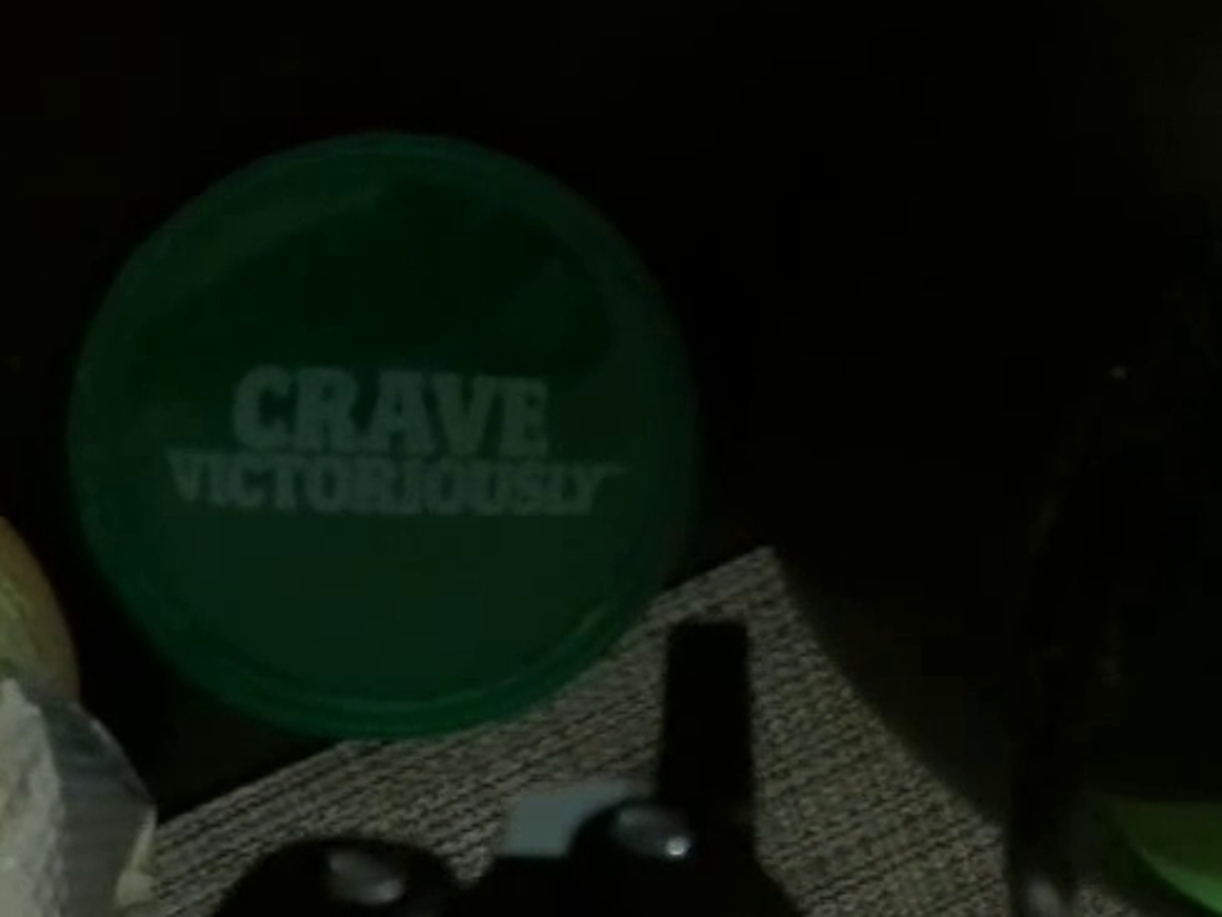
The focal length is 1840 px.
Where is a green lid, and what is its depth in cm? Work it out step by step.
Position in the image: (386, 377)
Opposite edges: (133, 613), (634, 262)
Size in the image = √((634 - 133)² + (613 - 262)²) = 612 px
True size ≈ 8.4 cm
Distance = focal length × true size / size in the image = 1840 × 8.4 / 612 = 25.3 cm
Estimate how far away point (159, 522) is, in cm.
25.0
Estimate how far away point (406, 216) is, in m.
0.244
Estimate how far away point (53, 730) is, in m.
0.199
